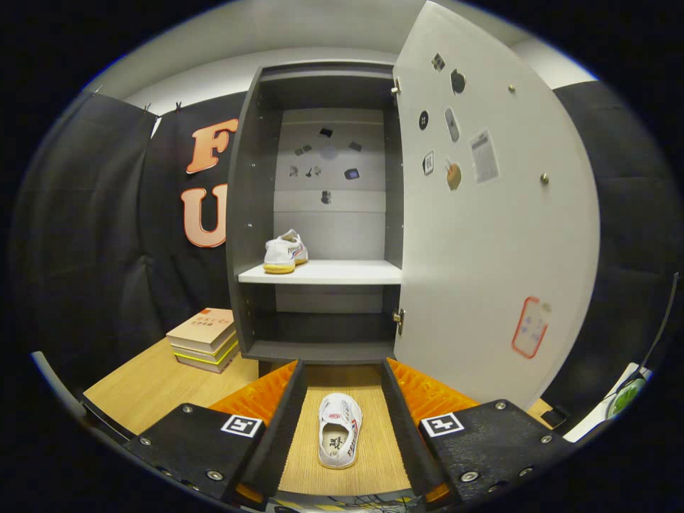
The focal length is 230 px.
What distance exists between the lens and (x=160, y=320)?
563 millimetres

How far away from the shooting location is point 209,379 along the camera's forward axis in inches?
12.68

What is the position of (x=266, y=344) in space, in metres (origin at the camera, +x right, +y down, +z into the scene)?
(-0.120, 0.160, 0.334)

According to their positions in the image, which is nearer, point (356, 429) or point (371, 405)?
point (356, 429)

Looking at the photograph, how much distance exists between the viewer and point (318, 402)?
30.1 cm

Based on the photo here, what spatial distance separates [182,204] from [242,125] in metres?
0.424

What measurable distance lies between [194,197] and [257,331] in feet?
1.546

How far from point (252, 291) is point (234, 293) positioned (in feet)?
0.196

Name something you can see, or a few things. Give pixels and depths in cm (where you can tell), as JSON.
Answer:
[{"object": "dark shoe cabinet", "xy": [249, 213], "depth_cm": 33.0}, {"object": "white shelf", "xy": [342, 273]}]

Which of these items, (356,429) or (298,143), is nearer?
(356,429)

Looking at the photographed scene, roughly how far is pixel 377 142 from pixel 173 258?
2.120 ft

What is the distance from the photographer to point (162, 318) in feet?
1.851

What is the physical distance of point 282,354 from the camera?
307 mm

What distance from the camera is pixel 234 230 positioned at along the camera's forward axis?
0.914 feet

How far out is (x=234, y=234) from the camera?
0.914 feet

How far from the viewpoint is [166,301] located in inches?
22.06

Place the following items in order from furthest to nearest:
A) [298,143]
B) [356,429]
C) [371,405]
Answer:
[298,143], [371,405], [356,429]

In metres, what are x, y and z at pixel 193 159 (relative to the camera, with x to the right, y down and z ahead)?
(-0.432, -0.330, 0.525)
